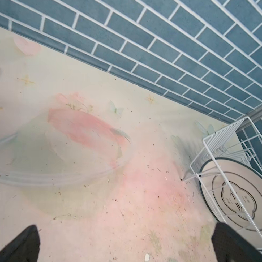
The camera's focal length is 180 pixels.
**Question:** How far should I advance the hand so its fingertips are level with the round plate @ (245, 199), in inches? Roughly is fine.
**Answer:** 8 inches

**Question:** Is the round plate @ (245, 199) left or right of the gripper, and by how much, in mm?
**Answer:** 239 millimetres right

